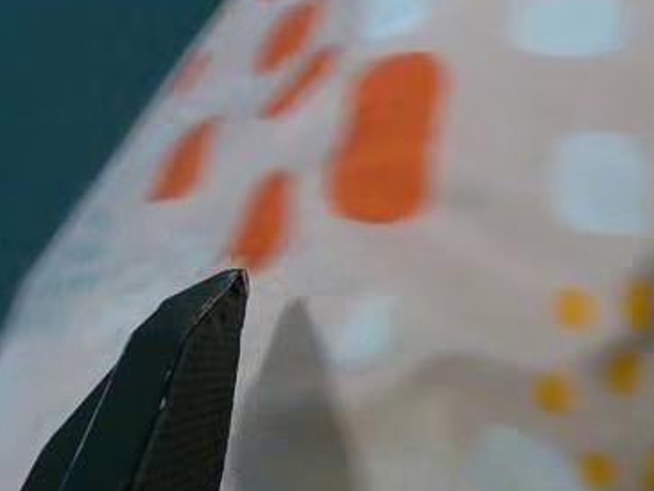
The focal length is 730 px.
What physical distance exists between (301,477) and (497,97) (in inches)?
3.06

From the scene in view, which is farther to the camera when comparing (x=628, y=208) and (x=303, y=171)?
(x=303, y=171)

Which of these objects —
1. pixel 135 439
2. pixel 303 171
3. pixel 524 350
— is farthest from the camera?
pixel 303 171

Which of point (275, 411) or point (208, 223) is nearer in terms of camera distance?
point (275, 411)

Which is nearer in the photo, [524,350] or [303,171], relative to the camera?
[524,350]

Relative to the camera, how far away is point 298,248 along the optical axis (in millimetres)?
143

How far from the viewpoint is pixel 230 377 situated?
0.10 metres

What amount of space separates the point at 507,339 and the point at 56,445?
70 mm

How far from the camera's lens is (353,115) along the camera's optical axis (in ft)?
0.53

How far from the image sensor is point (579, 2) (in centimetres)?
13.8

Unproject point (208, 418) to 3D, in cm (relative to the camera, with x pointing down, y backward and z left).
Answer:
(2.1, -9.4, 1.4)

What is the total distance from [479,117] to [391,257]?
0.03 m

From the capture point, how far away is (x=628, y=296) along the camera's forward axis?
0.12 metres

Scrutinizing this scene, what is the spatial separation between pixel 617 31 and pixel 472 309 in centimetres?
6.0

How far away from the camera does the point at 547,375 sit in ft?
0.37

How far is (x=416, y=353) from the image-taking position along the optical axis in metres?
0.12

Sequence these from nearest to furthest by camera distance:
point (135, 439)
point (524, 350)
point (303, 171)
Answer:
point (135, 439) < point (524, 350) < point (303, 171)

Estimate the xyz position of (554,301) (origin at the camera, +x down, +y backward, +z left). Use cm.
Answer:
(0.9, -11.9, -3.8)

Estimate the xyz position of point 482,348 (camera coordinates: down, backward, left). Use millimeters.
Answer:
(17, -119, -26)

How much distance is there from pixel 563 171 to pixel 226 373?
0.07 meters

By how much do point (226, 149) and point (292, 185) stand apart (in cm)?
5.1

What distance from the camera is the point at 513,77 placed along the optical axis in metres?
0.14

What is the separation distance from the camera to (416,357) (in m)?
0.12
